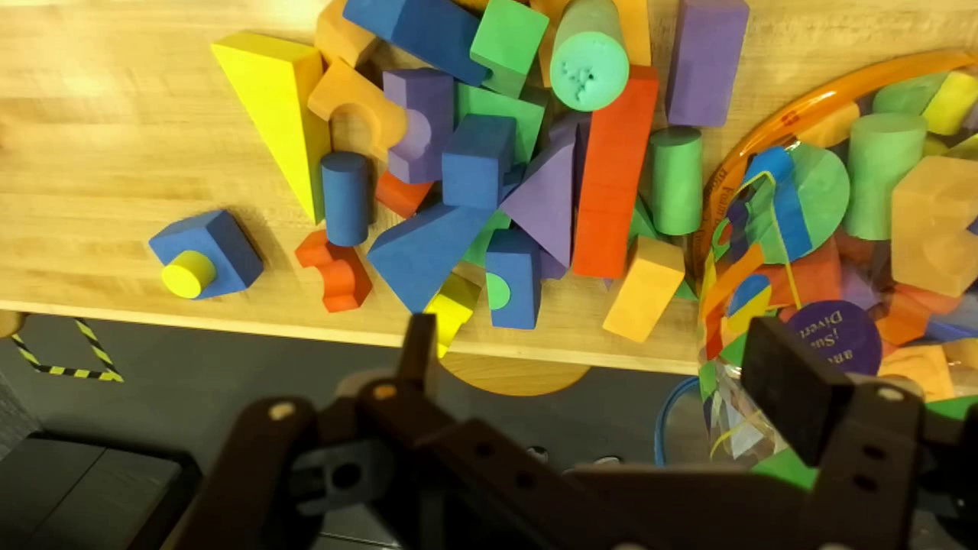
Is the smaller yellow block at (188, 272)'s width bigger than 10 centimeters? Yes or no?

No

